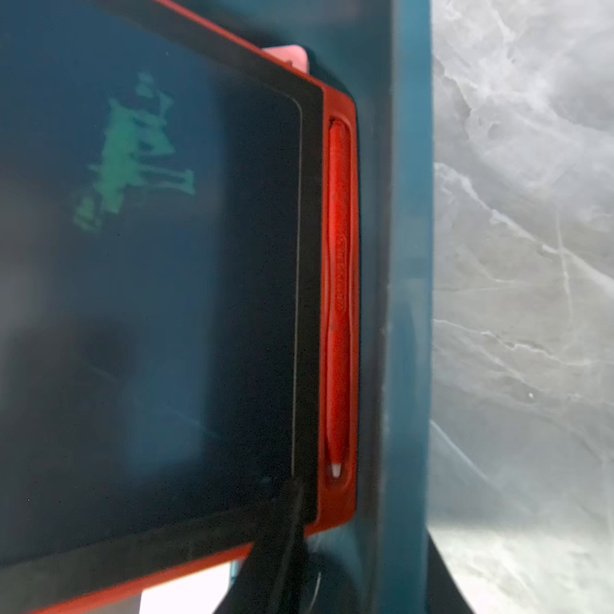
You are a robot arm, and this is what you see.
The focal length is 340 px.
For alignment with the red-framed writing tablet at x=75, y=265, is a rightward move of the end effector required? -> No
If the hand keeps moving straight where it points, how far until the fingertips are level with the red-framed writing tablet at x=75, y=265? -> Around 1.2 cm
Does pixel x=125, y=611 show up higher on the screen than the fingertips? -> No
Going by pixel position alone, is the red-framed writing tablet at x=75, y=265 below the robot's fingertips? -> No
